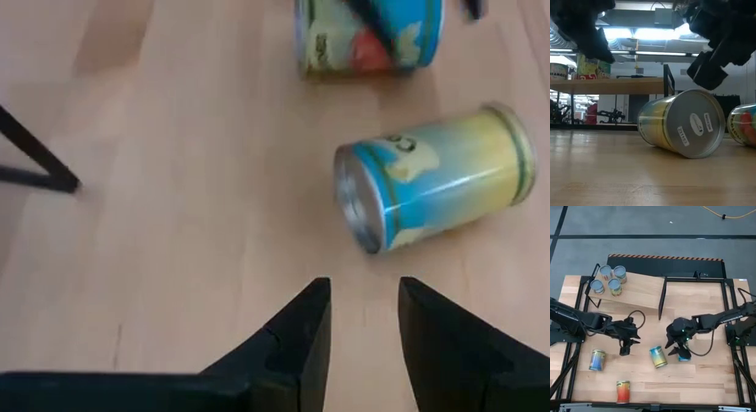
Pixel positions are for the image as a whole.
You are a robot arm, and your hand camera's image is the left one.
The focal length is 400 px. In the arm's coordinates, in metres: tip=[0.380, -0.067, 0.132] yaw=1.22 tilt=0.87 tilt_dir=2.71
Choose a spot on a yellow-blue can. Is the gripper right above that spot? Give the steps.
Yellow-blue can: at (435, 175)
Going straight down, the gripper lands at: (322, 371)
Offset right in the picture ~ 0.054 m
Offset up in the picture ~ 0.090 m
Picture right, in the arm's axes = (cos(yaw), sin(yaw)) = (cos(1.22), sin(1.22)) = (0.344, 0.939)
Picture up, in the arm's axes = (-sin(yaw), cos(yaw)) = (-0.939, 0.344)
Move = offset right * picture right + offset up * picture up = 0.054 * (0.344, 0.939) + 0.090 * (-0.939, 0.344) = (-0.066, 0.082) m
Goal = tip + move = (0.380, -0.067) + (-0.066, 0.082) = (0.314, 0.015) m
Distance to move = sqrt((-0.066)**2 + 0.082**2) = 0.105 m
Lined up (within 0.02 m)? 0.105 >= 0.02, so no
